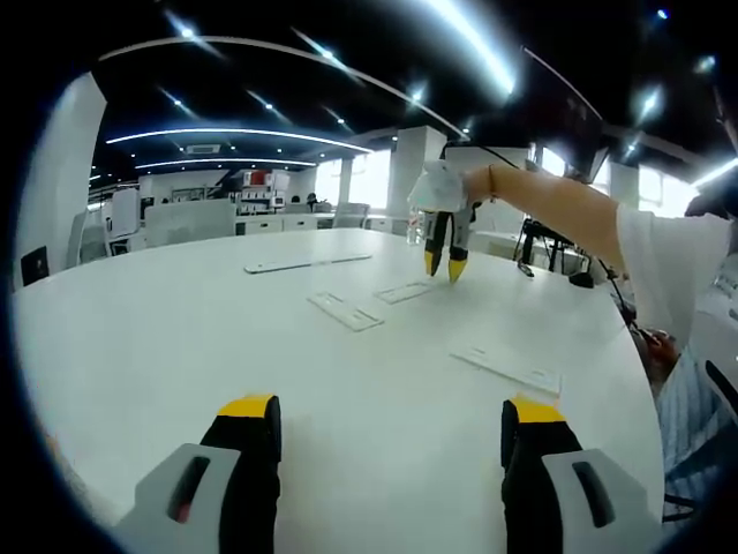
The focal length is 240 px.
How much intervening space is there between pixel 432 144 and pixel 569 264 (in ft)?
11.687

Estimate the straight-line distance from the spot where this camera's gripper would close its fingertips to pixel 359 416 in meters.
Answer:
0.038

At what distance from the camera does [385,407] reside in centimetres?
14.8

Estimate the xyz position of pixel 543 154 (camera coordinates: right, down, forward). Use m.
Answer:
(0.668, -0.552, 0.756)

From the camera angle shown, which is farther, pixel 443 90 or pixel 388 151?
pixel 388 151

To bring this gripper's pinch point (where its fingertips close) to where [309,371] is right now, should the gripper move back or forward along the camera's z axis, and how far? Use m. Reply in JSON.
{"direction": "forward", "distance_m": 0.051}

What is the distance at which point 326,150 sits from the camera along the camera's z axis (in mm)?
5533

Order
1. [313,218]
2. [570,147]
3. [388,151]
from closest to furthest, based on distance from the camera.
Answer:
[313,218] < [570,147] < [388,151]

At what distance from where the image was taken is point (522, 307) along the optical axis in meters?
0.345

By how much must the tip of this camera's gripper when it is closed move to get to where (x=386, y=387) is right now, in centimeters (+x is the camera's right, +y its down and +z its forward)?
(0.4, 2.4, 4.4)

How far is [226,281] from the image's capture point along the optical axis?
0.342 m

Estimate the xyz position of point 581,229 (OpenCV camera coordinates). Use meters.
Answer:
(0.250, -0.071, 0.230)

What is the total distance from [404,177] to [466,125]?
5.192 ft

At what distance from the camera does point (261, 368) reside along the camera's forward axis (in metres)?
0.167

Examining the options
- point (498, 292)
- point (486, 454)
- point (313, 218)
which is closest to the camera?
point (486, 454)

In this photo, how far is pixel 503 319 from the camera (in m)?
0.300

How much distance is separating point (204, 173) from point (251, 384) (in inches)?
290.87

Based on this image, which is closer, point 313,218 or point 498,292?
point 498,292

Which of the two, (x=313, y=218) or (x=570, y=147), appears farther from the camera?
(x=570, y=147)

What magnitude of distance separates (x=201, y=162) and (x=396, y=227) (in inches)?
217.80

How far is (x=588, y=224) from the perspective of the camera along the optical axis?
21.9 cm

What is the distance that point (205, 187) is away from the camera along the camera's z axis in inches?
192.06

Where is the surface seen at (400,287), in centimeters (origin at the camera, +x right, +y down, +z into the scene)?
(2.5, 0.4, 38.6)

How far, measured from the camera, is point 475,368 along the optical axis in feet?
0.637

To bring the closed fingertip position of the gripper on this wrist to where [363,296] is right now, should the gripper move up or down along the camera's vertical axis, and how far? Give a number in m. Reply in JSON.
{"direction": "up", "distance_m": 0.035}

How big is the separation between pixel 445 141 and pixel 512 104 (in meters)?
1.894

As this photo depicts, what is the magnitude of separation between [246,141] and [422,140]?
4.050 meters
